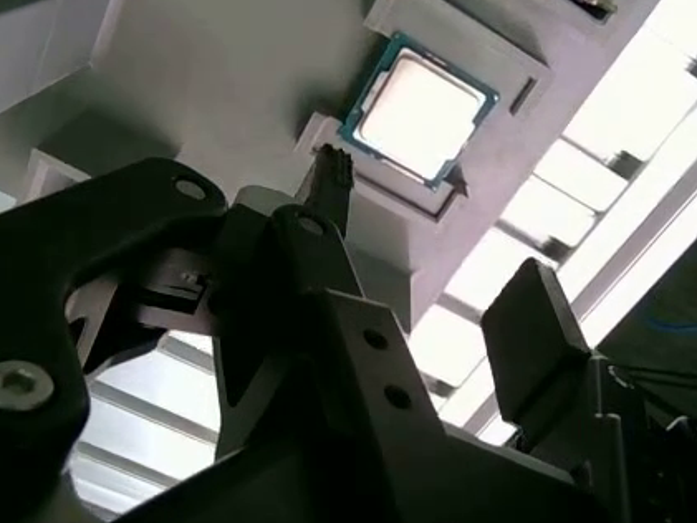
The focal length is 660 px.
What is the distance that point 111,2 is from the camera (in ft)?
0.673

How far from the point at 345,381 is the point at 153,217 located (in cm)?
4.2

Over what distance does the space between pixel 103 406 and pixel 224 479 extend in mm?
252

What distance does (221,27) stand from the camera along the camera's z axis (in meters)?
0.208

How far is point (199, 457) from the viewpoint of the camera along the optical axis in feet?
1.027

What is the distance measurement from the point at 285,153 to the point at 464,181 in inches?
2.45

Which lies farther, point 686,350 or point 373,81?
point 686,350

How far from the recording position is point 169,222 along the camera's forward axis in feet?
0.341

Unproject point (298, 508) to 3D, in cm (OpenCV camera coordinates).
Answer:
(-0.5, 2.7, 7.1)

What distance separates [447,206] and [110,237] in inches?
5.67

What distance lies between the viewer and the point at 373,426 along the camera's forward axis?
7.6 cm

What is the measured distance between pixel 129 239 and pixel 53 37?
107 mm

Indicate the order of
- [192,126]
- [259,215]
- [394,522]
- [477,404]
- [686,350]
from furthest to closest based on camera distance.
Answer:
[686,350] > [477,404] > [192,126] > [259,215] > [394,522]

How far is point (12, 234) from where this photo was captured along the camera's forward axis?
0.284ft

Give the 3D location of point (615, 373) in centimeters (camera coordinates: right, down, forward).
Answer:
(5.0, 2.1, 12.0)

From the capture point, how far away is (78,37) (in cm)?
19.3

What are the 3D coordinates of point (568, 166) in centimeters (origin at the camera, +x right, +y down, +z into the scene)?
(7.8, -3.4, 23.0)

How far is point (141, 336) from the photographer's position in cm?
10.7

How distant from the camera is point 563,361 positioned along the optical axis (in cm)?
12.8

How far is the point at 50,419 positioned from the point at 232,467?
2.0 centimetres

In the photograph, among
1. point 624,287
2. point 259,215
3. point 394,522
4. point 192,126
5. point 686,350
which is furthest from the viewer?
point 686,350

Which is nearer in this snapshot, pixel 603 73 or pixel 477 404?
pixel 603 73

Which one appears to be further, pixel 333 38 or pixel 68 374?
pixel 333 38
